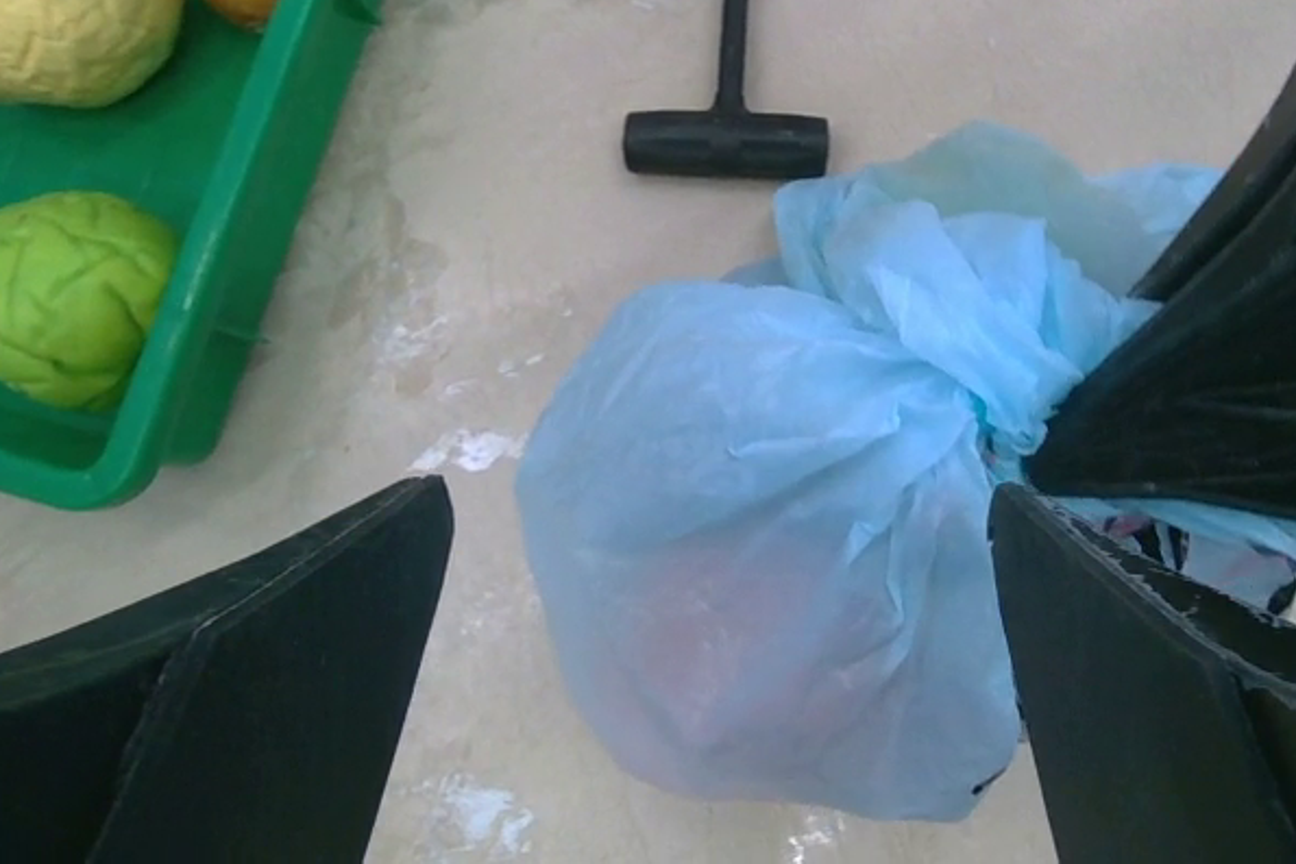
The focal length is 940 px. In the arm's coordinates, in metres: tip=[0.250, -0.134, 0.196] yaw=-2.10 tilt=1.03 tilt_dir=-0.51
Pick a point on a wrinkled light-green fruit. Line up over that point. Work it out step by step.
Wrinkled light-green fruit: pixel (62, 264)
Going straight down, the gripper lands at: (726, 508)
Gap right in the image ≈ -0.201 m
Gap up in the image ≈ 0.071 m
Image right, in the arm's axes = (cos(yaw), sin(yaw)) = (cos(-2.10), sin(-2.10)) = (-0.505, -0.863)
Image up, in the arm's axes = (-sin(yaw), cos(yaw)) = (0.863, -0.505)
Move = gap right * image right + gap up * image up = -0.201 * (-0.505, -0.863) + 0.071 * (0.863, -0.505) = (0.163, 0.138) m
Target = tip + move = (0.250, -0.134) + (0.163, 0.138) = (0.413, 0.004) m
Distance to move = sqrt(0.163^2 + 0.138^2) = 0.214 m
Already lined up (within 0.02 m)? 0.214 >= 0.02, so no
